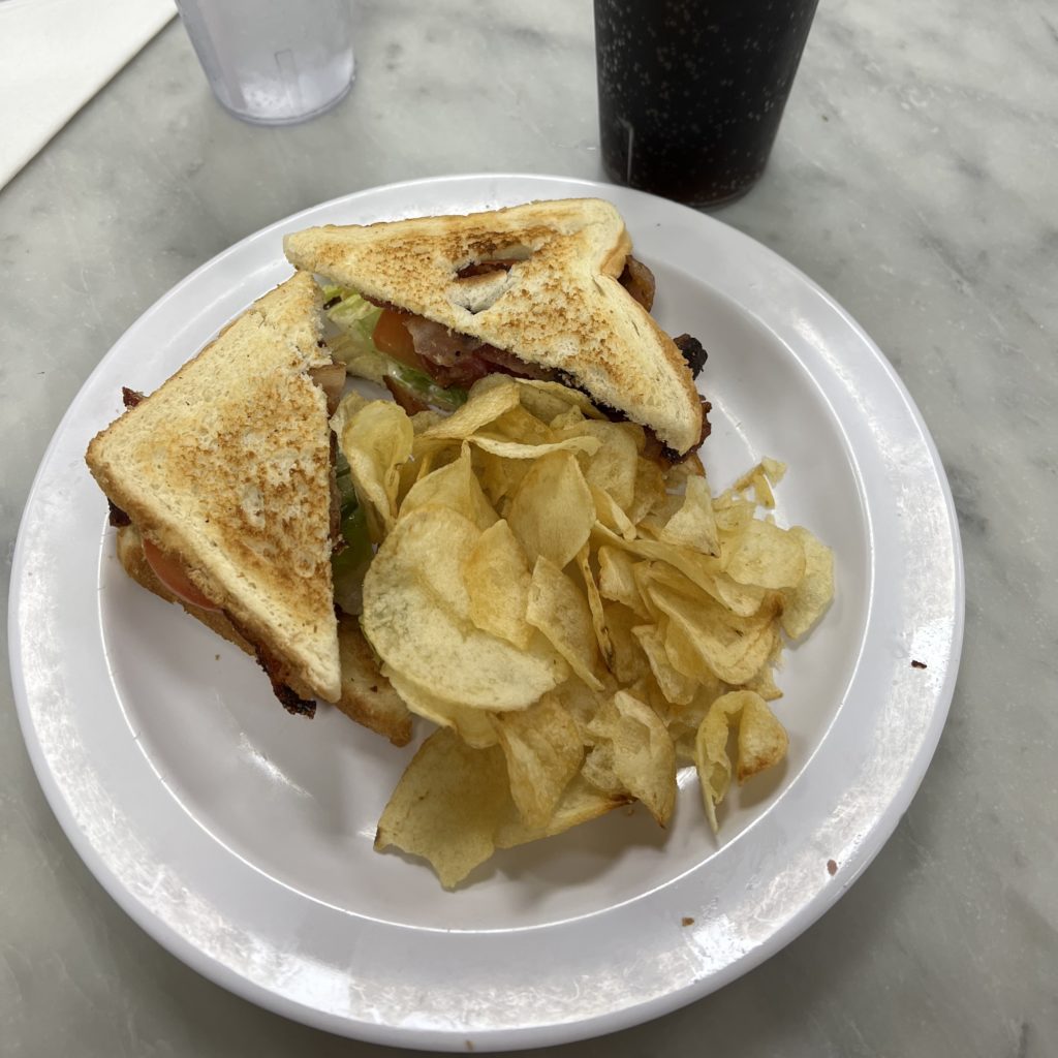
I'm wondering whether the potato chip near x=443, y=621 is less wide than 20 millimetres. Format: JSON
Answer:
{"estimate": false}
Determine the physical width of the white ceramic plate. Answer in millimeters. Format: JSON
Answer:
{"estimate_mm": 243}
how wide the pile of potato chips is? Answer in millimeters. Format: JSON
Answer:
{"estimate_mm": 145}
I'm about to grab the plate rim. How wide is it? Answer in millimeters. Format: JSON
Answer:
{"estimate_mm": 227}
